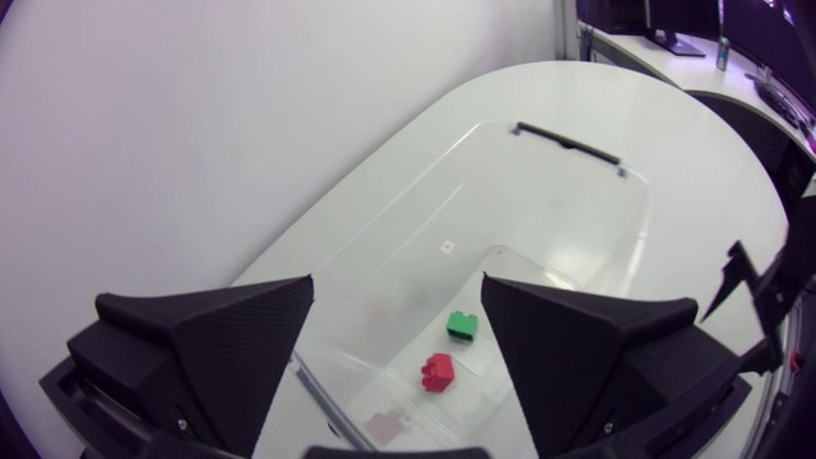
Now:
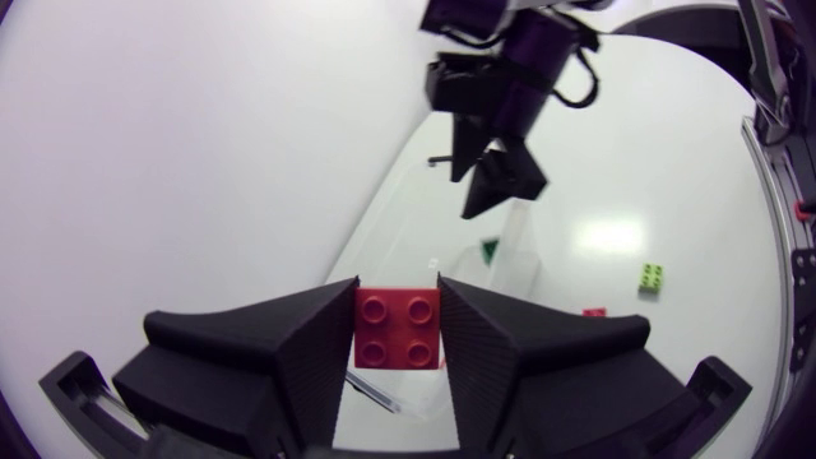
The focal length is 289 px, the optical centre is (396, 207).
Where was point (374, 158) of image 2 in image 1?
[406, 97]
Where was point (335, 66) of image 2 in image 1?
out of view
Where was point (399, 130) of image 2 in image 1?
[443, 79]
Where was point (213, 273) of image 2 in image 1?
[170, 167]
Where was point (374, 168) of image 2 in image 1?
[402, 108]
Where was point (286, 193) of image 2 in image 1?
[294, 95]
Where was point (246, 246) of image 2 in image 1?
[222, 145]
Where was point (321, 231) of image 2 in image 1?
[318, 156]
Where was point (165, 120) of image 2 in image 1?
out of view
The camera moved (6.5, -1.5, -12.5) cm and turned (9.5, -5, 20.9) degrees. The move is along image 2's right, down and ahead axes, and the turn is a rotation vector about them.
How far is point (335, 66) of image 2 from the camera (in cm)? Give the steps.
Match in image 1: out of view, so can't triangulate
Depth by eye ~ 67.5 cm
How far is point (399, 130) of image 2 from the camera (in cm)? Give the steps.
Match in image 1: (443, 79)
Lens distortion: too large to triangulate
Depth by eye ~ 85.6 cm
